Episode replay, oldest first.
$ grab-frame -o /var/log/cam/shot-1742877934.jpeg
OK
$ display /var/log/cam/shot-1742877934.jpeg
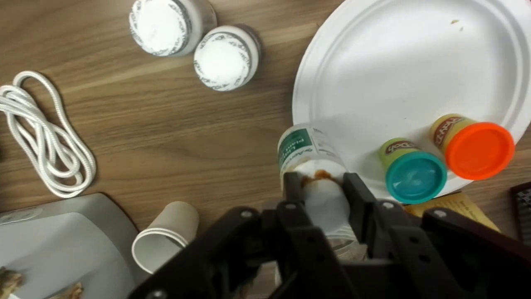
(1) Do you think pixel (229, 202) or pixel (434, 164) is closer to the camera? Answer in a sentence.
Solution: Between pixel (229, 202) and pixel (434, 164), the one closer to the camera is pixel (434, 164).
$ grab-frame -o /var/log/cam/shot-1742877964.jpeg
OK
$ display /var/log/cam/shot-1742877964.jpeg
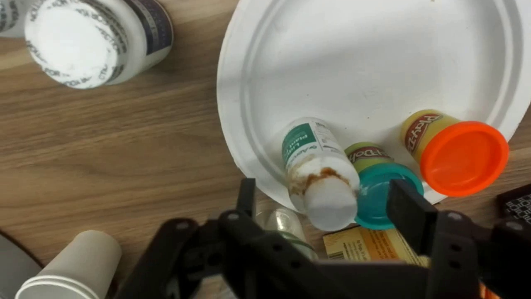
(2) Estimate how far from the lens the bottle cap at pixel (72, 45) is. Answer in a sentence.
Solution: The distance between the lens and the bottle cap at pixel (72, 45) is 13 cm.
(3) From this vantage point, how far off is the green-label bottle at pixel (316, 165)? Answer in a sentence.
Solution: The z-distance from the camera to the green-label bottle at pixel (316, 165) is 17 cm.
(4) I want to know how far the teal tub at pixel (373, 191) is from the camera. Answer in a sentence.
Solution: Along the camera's viewing axis, the teal tub at pixel (373, 191) is 20 cm out.
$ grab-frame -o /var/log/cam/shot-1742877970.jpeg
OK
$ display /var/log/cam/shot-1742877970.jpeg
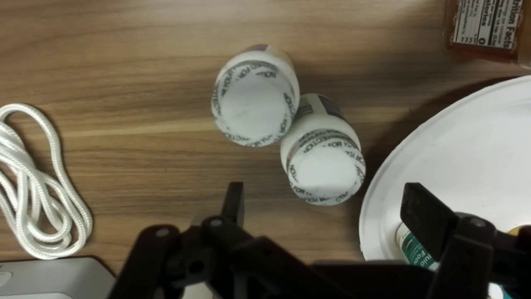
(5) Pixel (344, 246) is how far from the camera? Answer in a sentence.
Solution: Along the camera's viewing axis, pixel (344, 246) is 28 cm out.
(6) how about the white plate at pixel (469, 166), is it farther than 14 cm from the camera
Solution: Yes.
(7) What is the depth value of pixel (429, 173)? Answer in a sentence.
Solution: The camera sees pixel (429, 173) at a depth of 24 cm.
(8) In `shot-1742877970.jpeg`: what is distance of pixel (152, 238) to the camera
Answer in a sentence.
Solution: Looking through the camera, pixel (152, 238) is about 10 cm away.
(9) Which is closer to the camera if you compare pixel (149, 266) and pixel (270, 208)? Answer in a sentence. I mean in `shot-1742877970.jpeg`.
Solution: Comparing how far pixel (149, 266) and pixel (270, 208) are from the camera, the nearer is pixel (149, 266).
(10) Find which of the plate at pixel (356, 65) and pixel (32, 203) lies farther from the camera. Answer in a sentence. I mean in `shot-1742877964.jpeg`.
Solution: Between the plate at pixel (356, 65) and pixel (32, 203), the greater distance from the camera belongs to pixel (32, 203).
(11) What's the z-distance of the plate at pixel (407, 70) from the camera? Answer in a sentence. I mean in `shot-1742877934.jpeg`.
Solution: The image puts the plate at pixel (407, 70) at a depth of 28 cm.
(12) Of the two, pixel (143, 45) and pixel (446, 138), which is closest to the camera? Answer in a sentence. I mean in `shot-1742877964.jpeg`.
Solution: Of pixel (143, 45) and pixel (446, 138), the one in front from the camera's view is pixel (143, 45).
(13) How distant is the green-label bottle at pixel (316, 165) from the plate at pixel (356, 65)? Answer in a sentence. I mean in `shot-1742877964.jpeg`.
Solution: The real-world distance between the plate at pixel (356, 65) and the green-label bottle at pixel (316, 165) is approximately 9 cm.
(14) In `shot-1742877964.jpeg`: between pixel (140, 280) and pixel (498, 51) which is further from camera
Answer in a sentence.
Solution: Given pixel (140, 280) and pixel (498, 51), the farther one from the lens is pixel (498, 51).
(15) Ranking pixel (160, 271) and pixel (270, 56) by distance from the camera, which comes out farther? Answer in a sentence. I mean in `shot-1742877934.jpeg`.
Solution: Between pixel (160, 271) and pixel (270, 56), the greater distance from the camera belongs to pixel (270, 56).
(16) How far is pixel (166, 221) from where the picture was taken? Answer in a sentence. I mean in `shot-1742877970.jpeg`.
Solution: In camera coordinates, pixel (166, 221) has a depth of 27 cm.
